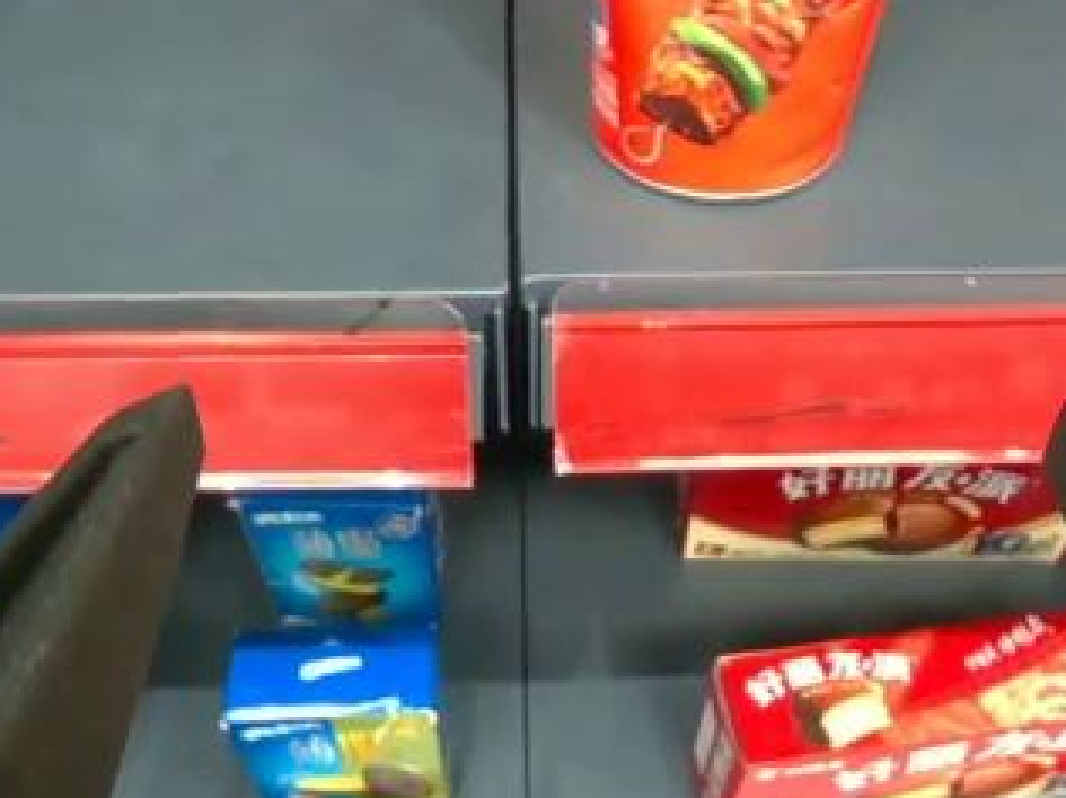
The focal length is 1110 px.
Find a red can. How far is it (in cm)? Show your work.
Location: (746, 25)
Edge pixels: (600, 27), (878, 27)
Size in pixels = 878 - 600 = 278 px
True size ≈ 7.2 cm
Depth = focal length × true size / size in pixels = 1110 × 7.2 / 278 = 28.7 cm
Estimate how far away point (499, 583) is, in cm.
68.4
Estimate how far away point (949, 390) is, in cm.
29.3
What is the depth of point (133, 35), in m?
0.329
